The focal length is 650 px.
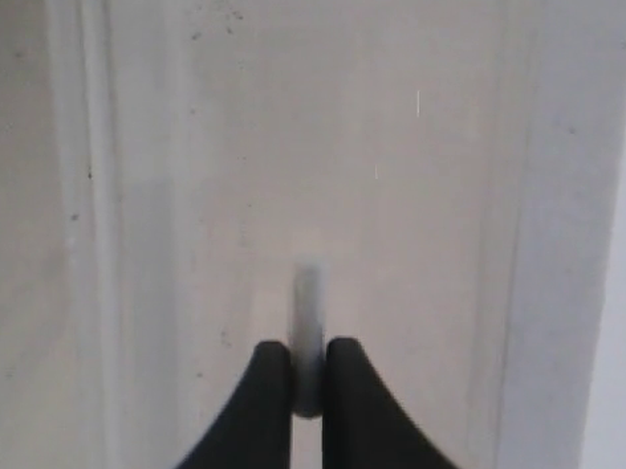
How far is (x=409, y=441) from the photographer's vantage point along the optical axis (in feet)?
0.274

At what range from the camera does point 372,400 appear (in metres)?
0.094

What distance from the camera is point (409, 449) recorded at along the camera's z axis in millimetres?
82

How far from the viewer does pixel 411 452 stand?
81 mm

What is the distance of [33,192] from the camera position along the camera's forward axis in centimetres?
19.3

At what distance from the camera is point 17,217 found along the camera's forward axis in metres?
0.195

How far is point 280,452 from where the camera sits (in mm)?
85

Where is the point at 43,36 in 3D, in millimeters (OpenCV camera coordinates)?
(-75, -55, 182)

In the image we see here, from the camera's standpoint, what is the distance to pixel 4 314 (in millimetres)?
203

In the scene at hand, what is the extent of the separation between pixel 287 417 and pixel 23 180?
0.137 m

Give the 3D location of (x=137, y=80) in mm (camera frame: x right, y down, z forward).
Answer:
(-51, -45, 188)

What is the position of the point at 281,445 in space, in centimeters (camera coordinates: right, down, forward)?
(-0.4, 2.6, 8.3)

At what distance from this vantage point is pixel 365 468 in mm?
77
